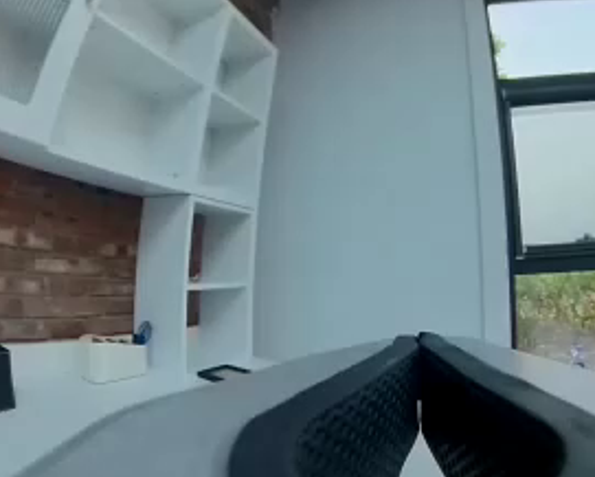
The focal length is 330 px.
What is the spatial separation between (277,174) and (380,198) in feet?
1.703

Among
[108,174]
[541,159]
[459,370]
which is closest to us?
[459,370]

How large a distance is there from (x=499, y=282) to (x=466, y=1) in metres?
1.260

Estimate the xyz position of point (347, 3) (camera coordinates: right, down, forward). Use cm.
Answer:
(19.7, -121.2, 145.4)

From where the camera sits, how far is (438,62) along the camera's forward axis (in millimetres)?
1187

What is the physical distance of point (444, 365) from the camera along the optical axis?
90 mm

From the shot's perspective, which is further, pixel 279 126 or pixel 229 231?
pixel 279 126

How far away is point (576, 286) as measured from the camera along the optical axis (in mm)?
1147

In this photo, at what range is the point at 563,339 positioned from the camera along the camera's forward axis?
1.175 meters

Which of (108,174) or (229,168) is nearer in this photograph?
(108,174)

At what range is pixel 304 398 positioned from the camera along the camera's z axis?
8.0 centimetres

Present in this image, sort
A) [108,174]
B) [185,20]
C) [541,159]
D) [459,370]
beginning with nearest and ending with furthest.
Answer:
[459,370] → [108,174] → [185,20] → [541,159]

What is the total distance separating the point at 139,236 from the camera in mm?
1065

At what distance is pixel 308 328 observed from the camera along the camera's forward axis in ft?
4.624

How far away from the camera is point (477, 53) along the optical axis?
1.093 metres

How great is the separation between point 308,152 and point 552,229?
1192 mm

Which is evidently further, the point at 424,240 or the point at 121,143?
the point at 424,240

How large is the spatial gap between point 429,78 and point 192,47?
0.933 metres

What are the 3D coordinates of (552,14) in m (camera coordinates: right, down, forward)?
(1.300, -1.186, 1.149)

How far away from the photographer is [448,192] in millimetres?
1140

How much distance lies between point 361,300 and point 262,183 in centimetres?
70.8

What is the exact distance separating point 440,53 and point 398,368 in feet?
4.850

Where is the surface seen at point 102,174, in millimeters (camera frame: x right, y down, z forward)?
(-485, -137, 807)
